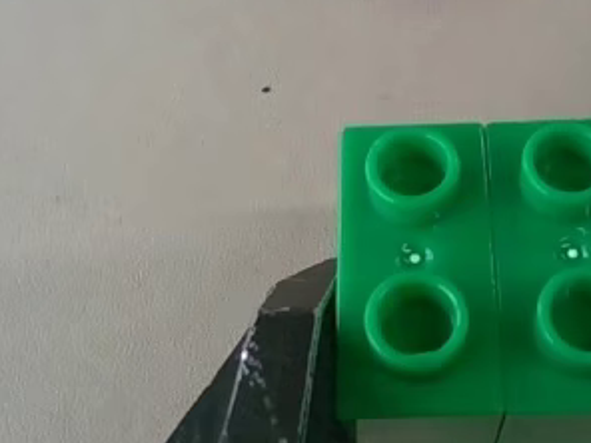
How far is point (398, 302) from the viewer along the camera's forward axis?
0.268ft

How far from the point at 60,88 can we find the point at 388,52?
0.054 metres

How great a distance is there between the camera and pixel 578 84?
0.117 metres

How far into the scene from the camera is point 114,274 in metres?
0.118

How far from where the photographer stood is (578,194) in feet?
0.258

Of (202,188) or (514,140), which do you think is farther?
(202,188)

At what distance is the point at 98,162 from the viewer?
0.419ft

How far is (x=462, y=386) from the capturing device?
0.255ft

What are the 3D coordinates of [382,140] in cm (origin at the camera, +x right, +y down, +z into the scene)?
(1.0, -0.9, 8.8)

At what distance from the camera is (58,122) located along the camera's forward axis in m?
0.132

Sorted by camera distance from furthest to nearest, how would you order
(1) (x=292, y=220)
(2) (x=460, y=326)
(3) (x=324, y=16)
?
1. (3) (x=324, y=16)
2. (1) (x=292, y=220)
3. (2) (x=460, y=326)

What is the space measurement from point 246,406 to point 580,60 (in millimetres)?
81

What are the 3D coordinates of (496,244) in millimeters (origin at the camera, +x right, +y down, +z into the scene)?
(21, 2, 82)

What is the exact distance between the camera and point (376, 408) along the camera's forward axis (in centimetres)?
8.0

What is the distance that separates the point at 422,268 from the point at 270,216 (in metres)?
0.035

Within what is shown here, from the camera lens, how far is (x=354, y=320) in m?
0.083

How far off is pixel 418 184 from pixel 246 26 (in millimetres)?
57

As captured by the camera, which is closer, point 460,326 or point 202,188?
point 460,326

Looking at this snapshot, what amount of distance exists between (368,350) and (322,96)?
0.178ft

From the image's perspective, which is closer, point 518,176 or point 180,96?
point 518,176

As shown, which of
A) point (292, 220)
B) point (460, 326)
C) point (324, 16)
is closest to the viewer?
point (460, 326)

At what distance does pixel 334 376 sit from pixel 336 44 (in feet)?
0.217

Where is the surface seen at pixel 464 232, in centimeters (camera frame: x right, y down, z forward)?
(1.8, 0.1, 8.3)
